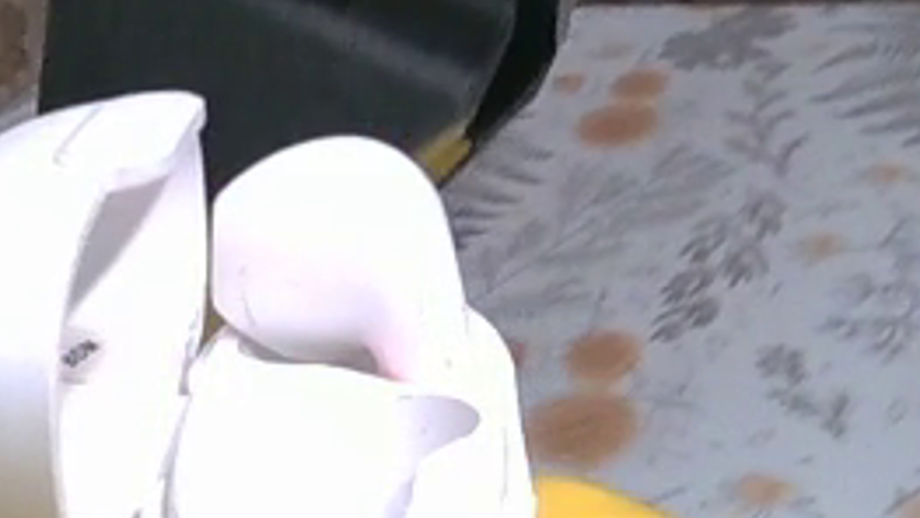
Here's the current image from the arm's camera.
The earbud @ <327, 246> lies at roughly 8 centimeters from the camera.
